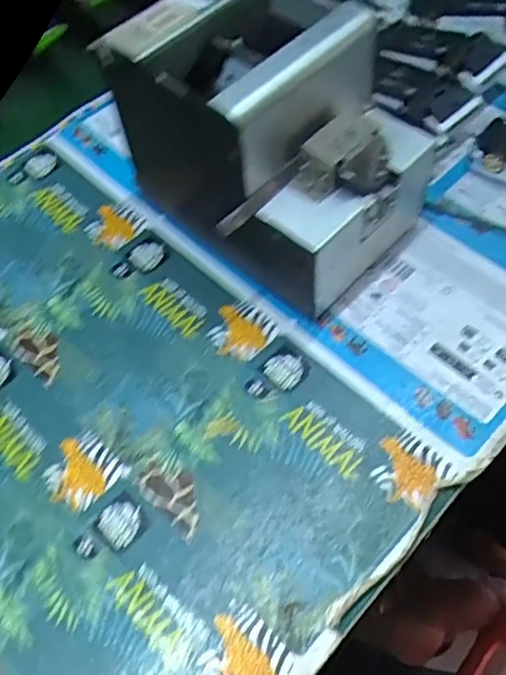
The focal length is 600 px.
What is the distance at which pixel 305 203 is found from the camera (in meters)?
0.37

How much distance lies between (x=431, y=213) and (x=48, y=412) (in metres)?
0.31

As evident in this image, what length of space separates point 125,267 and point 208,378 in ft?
0.39

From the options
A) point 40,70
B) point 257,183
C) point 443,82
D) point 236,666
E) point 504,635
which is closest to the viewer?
point 236,666

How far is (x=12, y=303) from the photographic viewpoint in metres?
0.45

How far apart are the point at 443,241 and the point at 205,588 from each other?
0.959 feet

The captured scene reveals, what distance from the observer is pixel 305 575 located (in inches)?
13.19

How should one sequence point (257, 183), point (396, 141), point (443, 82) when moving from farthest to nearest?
1. point (443, 82)
2. point (396, 141)
3. point (257, 183)

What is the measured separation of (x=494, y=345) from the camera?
39.9 cm

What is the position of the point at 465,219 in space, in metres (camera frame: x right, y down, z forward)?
(0.160, -0.090, 0.456)

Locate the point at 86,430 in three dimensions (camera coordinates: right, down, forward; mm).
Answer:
(-108, 60, 389)

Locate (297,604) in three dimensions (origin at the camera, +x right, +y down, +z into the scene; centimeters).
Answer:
(2.4, 14.6, 32.9)

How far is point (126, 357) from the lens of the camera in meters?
0.42

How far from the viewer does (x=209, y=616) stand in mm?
328

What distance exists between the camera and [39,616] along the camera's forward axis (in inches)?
13.11

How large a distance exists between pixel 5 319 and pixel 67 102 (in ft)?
0.97

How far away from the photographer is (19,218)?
1.613 feet

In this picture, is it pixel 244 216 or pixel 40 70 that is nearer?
pixel 244 216

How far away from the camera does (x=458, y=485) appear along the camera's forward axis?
0.35 meters

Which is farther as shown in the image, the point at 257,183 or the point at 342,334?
the point at 342,334

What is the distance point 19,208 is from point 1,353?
140 mm

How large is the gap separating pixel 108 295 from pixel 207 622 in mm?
233

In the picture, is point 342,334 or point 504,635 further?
point 504,635
